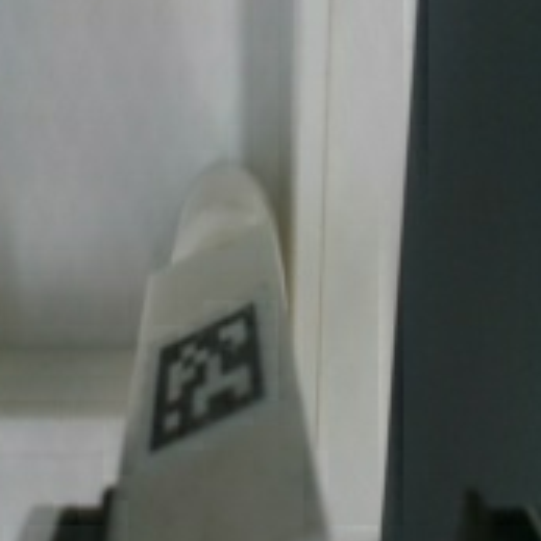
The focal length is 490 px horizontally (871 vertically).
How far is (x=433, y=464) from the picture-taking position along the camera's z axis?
182 mm

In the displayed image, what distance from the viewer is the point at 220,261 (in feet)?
0.330

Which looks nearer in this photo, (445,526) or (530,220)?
(530,220)

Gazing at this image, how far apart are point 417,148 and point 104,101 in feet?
0.320

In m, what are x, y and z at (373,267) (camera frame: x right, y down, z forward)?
(0.028, 0.000, 0.135)

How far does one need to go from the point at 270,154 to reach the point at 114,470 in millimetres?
71

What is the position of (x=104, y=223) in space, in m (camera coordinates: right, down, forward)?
(-0.053, -0.008, 0.155)

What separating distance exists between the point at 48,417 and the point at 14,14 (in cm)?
6.7

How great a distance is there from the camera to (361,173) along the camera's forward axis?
0.428 feet

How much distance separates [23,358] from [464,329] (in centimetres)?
14.7

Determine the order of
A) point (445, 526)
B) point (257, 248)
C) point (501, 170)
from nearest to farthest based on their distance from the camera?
point (257, 248)
point (501, 170)
point (445, 526)

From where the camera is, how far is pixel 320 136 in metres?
0.128

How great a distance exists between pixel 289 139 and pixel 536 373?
0.100 metres

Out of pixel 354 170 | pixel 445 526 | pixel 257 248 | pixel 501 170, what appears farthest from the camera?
pixel 445 526

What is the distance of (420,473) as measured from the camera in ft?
0.598

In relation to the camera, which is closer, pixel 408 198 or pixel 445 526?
pixel 408 198

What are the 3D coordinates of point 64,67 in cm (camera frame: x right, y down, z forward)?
(-6.1, -3.4, 14.6)

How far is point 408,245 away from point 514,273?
3.7 centimetres

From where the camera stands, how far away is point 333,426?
0.145 meters

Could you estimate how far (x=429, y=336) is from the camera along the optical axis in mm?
172

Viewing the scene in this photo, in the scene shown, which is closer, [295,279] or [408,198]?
[295,279]

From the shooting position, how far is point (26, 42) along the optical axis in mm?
144

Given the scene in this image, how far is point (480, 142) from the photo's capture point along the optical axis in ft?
0.523
